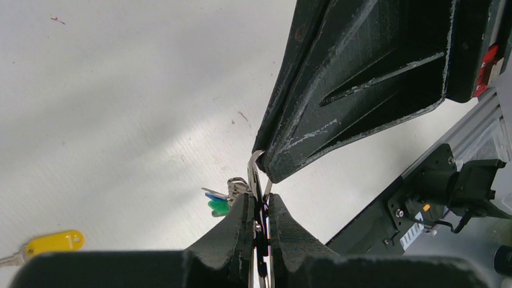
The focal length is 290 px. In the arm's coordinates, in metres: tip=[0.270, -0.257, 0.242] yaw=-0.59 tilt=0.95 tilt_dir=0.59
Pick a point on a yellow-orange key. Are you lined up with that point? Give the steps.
Yellow-orange key: at (63, 241)
Where the gripper would land if lowered straight down: (178, 174)
Gap right in the picture ≈ -0.116 m
Gap up in the picture ≈ -0.066 m
Picture right, in the arm's axes = (cos(yaw), sin(yaw)) = (cos(-0.59), sin(-0.59)) = (0.831, -0.556)
Picture up, in the arm's axes = (-sin(yaw), cos(yaw)) = (0.556, 0.831)
Move = gap right * picture right + gap up * picture up = -0.116 * (0.831, -0.556) + (-0.066) * (0.556, 0.831) = (-0.133, 0.010) m
Goal = tip + move = (0.270, -0.257) + (-0.133, 0.010) = (0.137, -0.247) m
Length of the move = sqrt((-0.133)^2 + 0.010^2) = 0.133 m
Lined up (within 0.02 m)? 0.133 >= 0.02, so no
